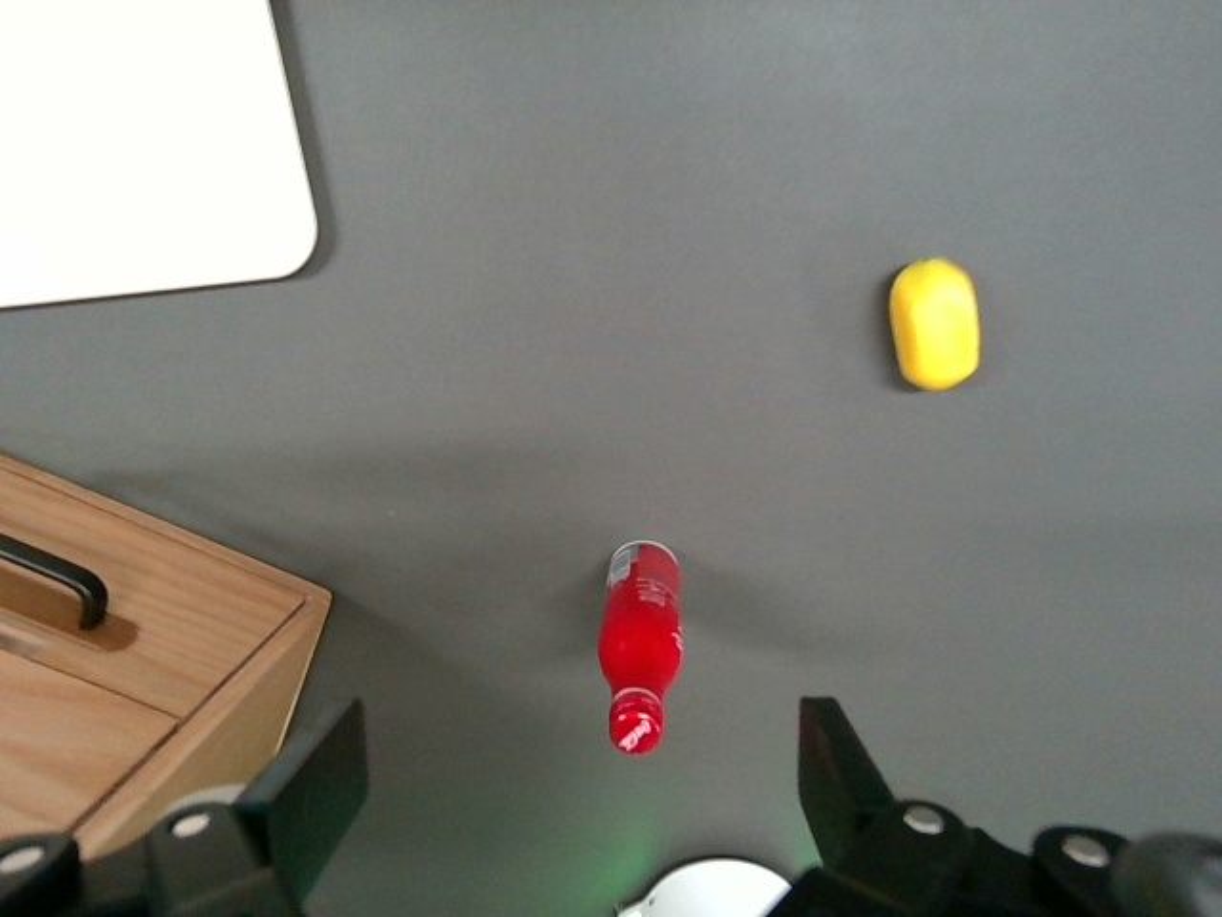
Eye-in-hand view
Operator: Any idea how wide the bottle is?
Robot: Close to 4.9 centimetres.
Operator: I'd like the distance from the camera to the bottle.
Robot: Around 42.3 centimetres.
